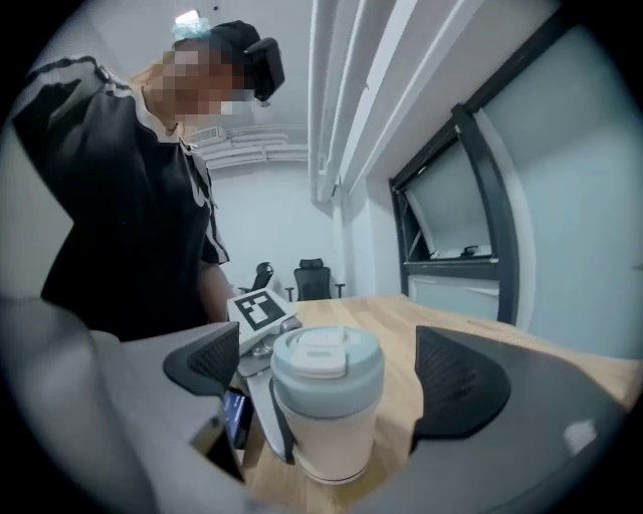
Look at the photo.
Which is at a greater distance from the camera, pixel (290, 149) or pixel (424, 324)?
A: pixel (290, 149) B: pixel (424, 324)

A

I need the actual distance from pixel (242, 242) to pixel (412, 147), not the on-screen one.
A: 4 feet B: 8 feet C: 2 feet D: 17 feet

B

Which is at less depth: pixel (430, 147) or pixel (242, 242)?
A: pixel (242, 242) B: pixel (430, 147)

B

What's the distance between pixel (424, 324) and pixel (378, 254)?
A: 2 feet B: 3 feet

B

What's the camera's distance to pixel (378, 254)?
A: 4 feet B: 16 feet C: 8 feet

A

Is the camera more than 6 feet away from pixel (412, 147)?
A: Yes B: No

B

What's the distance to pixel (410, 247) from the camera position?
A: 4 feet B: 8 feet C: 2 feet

A

